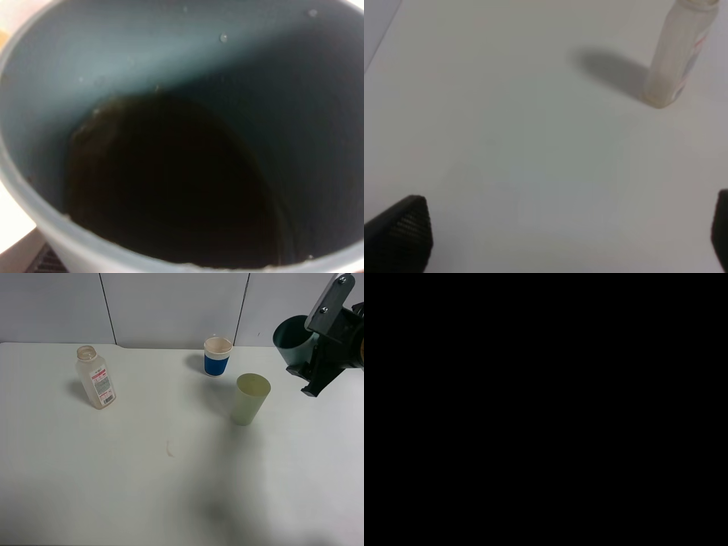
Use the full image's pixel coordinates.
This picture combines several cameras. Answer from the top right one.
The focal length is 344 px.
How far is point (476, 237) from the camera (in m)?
0.356
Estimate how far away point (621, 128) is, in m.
0.440
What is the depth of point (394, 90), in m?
0.470
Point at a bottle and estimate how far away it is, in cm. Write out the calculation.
Position in the image: (677, 57)
Edge pixels: (658, 41), (696, 58)
Size in pixels = sqrt((696 - 658)^2 + (58 - 41)^2) = 42 px
True size: about 5.1 cm
Depth = focal length * true size / size in pixels = 344 * 5.1 / 42 = 41.8 cm
